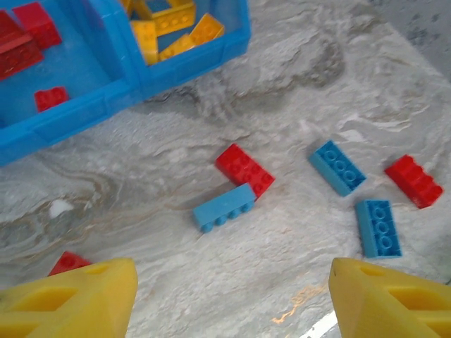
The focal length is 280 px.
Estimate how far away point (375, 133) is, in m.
0.381
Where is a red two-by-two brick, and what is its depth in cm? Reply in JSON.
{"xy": [416, 183], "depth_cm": 33.5}
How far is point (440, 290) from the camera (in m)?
0.067
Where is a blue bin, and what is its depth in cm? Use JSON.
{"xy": [97, 63], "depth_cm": 34.8}
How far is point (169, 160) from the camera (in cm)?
31.8
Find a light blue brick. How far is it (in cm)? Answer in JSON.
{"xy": [226, 207], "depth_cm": 27.5}
